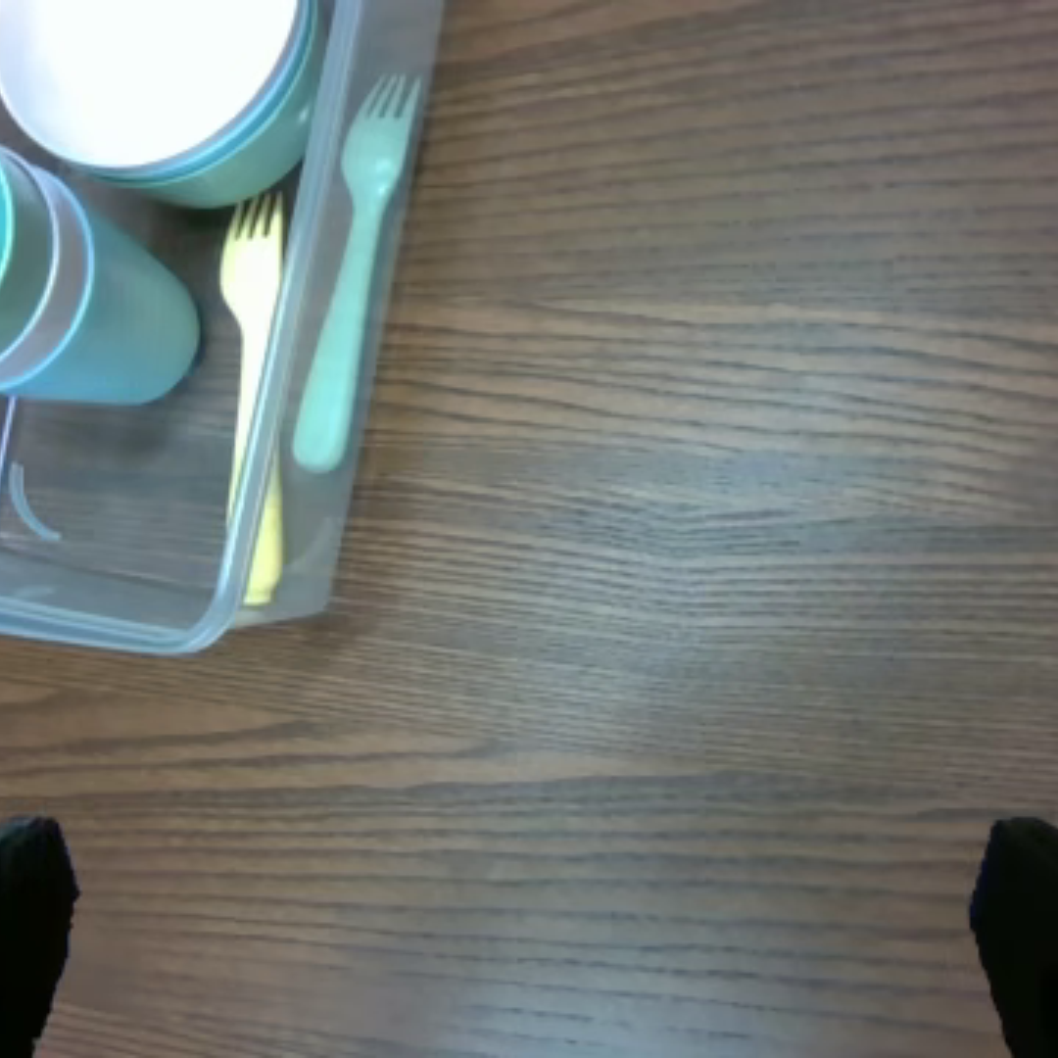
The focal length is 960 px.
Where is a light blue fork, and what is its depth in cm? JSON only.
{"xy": [377, 151], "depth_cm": 31.5}
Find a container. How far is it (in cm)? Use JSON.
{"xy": [36, 518], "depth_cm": 39.5}
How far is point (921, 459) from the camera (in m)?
0.322
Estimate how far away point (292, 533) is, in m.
0.316
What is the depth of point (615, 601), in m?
0.340
